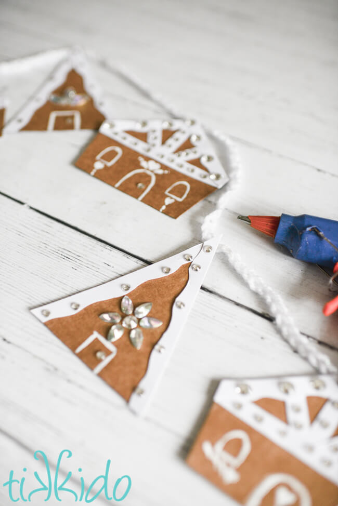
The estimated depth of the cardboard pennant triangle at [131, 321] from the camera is 0.273 m.
